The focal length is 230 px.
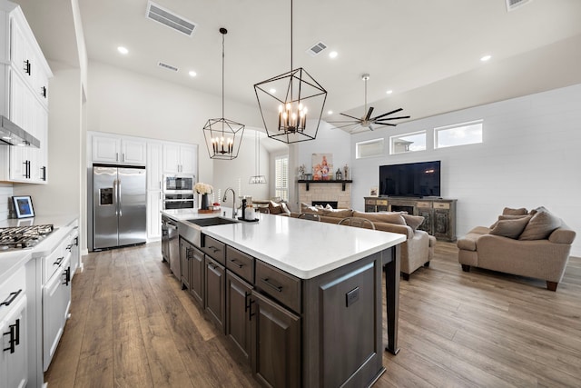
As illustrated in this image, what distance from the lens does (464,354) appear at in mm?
1758

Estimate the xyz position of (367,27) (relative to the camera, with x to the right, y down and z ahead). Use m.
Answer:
(1.15, -2.49, 3.46)

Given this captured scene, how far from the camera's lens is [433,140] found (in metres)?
6.17

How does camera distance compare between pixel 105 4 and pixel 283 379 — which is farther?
pixel 105 4

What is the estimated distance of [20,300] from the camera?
1176mm

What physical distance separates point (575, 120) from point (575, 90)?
21.8 inches

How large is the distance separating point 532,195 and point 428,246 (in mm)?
3016

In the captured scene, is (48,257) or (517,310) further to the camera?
(517,310)

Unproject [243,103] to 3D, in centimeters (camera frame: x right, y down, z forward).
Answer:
(-132, -256, 651)

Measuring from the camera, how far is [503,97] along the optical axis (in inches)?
196

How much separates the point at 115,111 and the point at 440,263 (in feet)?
22.4

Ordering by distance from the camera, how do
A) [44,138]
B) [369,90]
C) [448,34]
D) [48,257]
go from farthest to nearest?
[369,90] → [448,34] → [44,138] → [48,257]

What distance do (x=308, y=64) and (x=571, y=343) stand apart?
496 centimetres

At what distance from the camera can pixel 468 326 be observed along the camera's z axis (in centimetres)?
212

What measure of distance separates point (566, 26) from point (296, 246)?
16.6ft

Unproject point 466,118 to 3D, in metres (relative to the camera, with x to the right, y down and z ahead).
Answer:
(4.25, -1.82, 5.59)

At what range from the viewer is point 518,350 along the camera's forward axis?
1.80 metres

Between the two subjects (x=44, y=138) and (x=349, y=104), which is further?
(x=349, y=104)

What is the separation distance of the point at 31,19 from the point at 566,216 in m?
8.56

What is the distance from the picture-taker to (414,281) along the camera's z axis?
3168 millimetres

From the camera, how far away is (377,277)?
1.51 meters

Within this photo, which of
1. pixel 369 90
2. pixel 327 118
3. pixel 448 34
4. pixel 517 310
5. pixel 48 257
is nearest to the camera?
pixel 48 257

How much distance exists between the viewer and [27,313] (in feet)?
4.11
